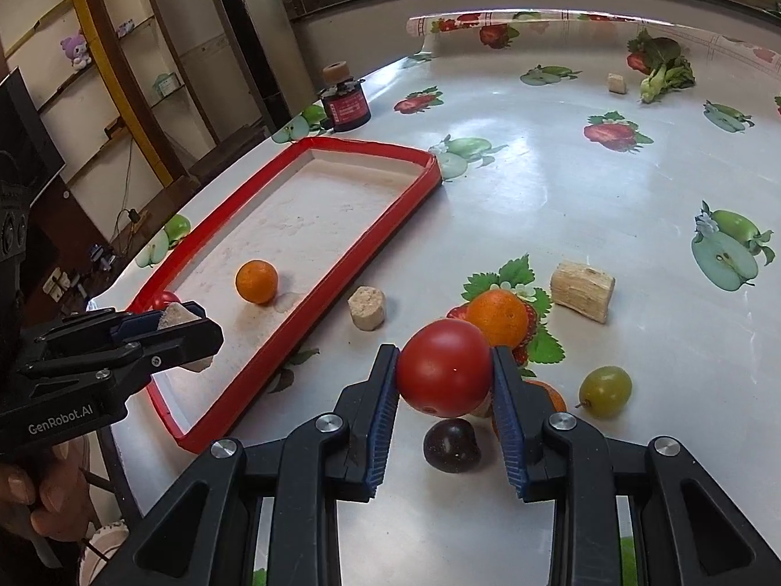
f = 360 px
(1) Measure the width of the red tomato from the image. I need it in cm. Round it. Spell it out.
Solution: three centimetres
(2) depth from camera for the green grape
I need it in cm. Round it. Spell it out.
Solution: fifteen centimetres
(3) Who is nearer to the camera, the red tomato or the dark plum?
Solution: the red tomato
